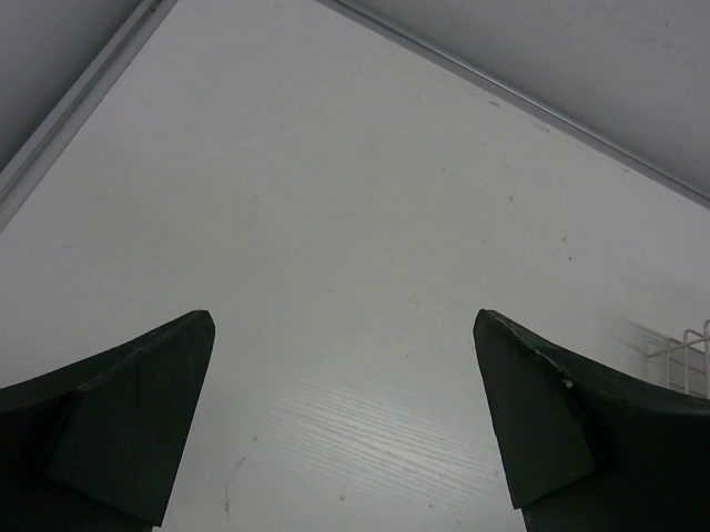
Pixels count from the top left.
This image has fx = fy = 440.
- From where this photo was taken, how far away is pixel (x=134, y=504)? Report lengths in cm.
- Looks like 9.9 cm.
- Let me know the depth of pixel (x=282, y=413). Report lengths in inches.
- The camera is 14.9 in from pixel (x=282, y=413).
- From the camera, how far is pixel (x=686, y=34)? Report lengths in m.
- That's 0.533 m.
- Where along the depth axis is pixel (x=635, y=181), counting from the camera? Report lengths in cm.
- 62.2 cm, roughly.
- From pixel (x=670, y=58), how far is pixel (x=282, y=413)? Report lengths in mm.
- Best guess: 649 mm.
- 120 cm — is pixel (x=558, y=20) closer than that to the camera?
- Yep.
